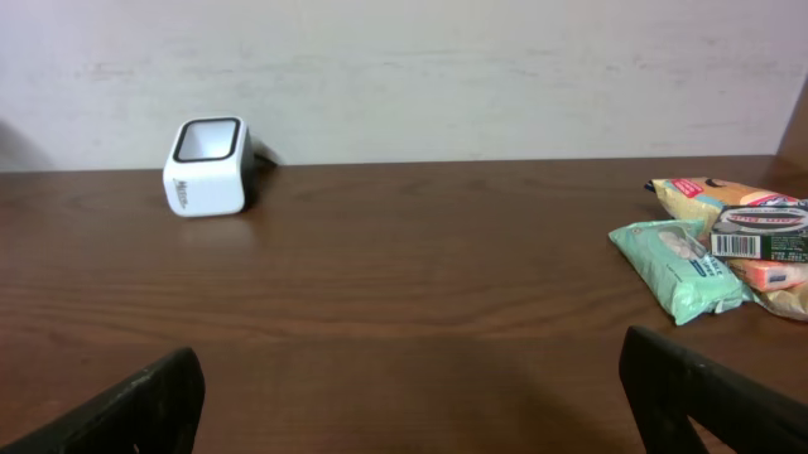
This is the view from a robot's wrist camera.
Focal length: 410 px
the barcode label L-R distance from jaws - Right: 26.5 cm
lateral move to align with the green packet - Right: 23.2 cm
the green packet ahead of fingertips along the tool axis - 20.3 cm
